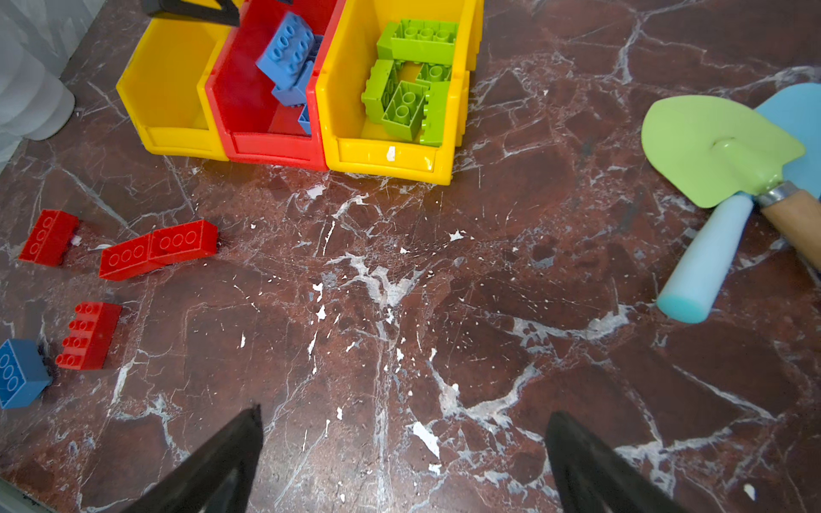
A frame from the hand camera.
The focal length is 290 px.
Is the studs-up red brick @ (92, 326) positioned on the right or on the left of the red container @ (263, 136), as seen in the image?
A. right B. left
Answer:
B
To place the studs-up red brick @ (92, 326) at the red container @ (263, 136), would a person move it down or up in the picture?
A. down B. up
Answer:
B
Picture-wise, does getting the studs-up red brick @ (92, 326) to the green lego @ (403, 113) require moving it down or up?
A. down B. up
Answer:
B
